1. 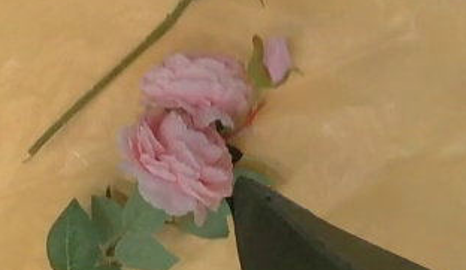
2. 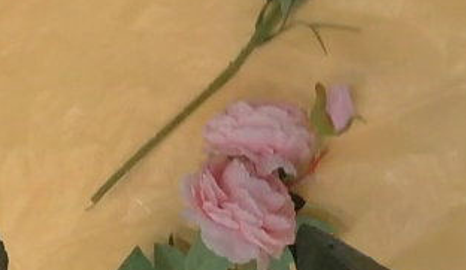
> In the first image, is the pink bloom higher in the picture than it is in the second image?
yes
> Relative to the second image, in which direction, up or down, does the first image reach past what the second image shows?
down
